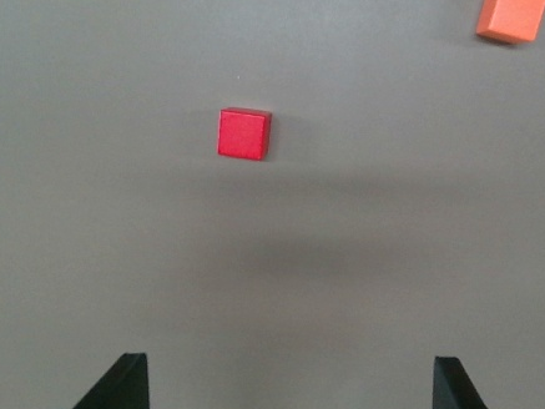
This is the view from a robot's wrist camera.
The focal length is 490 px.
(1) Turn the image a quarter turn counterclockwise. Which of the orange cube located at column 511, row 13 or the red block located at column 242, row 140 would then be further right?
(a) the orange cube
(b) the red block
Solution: b
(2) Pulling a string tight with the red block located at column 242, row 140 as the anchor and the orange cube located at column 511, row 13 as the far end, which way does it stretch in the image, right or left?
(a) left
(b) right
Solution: b
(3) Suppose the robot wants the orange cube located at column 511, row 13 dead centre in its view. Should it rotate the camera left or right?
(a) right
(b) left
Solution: a
